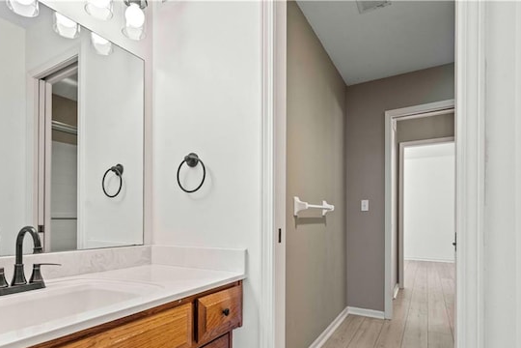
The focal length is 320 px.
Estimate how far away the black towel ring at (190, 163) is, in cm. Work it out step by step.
Opposite edges: (191, 152), (191, 193)
True span ≈ 18.9 cm
Span in pixels = 193 - 152 = 41 px
Distance = focal length × true span / span in pixels = 320 × 18.9 / 41 = 147.5 cm
